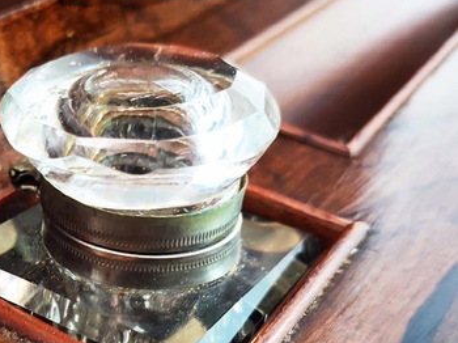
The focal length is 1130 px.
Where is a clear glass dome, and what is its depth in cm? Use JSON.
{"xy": [140, 126], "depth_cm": 19.1}
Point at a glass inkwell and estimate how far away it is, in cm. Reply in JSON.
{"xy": [143, 210], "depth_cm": 17.9}
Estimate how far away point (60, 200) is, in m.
0.186
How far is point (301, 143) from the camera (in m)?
0.236
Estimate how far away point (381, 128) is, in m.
0.243
